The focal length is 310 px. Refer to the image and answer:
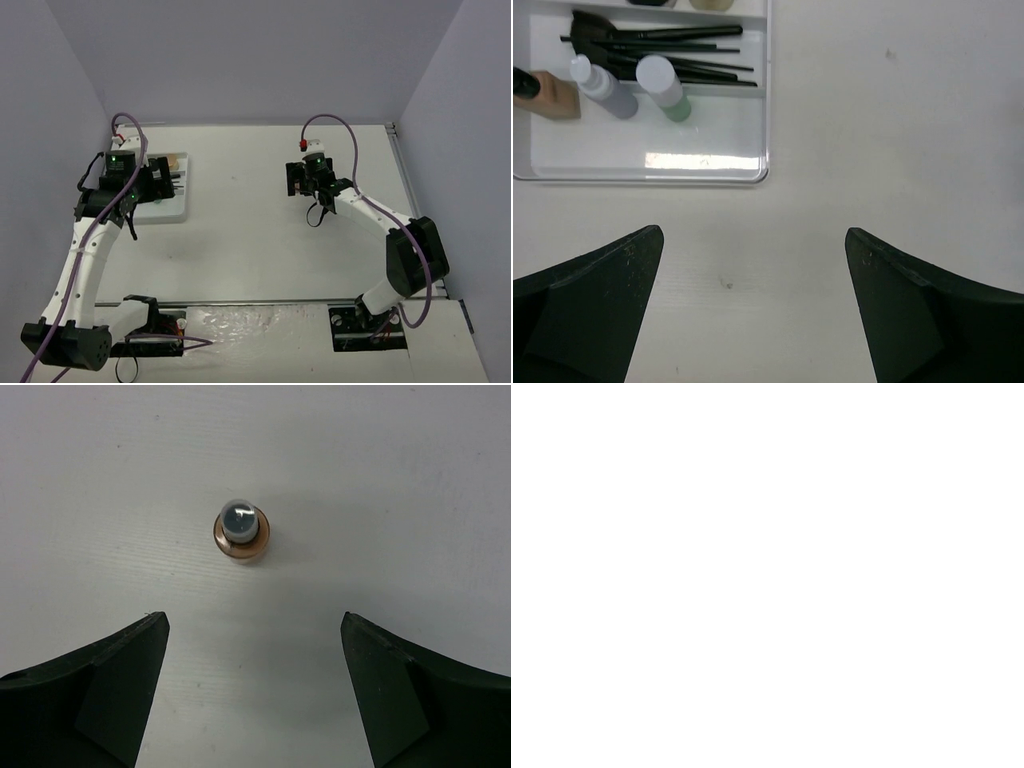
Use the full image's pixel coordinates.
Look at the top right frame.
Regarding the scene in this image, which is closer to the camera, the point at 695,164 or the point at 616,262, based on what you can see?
the point at 616,262

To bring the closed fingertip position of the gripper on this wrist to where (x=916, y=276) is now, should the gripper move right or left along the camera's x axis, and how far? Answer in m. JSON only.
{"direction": "right", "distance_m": 0.047}

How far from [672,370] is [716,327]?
72 millimetres

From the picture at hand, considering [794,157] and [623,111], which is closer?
[623,111]

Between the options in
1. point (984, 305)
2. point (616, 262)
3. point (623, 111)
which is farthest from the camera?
point (623, 111)

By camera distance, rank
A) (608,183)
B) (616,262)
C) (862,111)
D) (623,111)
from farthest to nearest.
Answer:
(862,111)
(608,183)
(623,111)
(616,262)

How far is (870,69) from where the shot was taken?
0.39 metres

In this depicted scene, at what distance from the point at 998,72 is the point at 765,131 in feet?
1.09

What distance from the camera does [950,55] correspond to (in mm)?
408

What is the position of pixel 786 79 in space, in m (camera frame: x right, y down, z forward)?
(0.026, -0.144, 0.381)

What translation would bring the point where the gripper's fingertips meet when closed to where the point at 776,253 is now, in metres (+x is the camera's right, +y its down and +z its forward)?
(0.020, 0.053, 0.234)

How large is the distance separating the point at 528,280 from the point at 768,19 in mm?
353

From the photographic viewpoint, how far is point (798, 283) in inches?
15.27

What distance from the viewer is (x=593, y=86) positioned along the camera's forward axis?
0.26 m

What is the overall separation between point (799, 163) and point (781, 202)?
0.176 ft

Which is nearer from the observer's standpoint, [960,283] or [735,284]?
[960,283]

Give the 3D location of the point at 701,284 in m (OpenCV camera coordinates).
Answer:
(-0.077, 0.106, 0.373)

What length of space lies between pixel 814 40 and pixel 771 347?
15.11 inches

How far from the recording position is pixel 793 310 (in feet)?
1.27

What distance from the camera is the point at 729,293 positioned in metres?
0.38

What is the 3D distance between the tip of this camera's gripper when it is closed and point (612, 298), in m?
0.07

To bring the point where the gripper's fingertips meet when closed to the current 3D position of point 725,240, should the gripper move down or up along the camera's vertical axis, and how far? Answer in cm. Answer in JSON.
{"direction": "down", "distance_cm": 3.6}

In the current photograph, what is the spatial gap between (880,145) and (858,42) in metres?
0.13

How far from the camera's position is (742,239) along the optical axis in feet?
1.24

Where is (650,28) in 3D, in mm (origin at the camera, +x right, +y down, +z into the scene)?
(-132, -192, 352)

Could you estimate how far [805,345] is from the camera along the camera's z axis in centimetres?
39.1

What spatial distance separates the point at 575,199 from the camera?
35.3cm
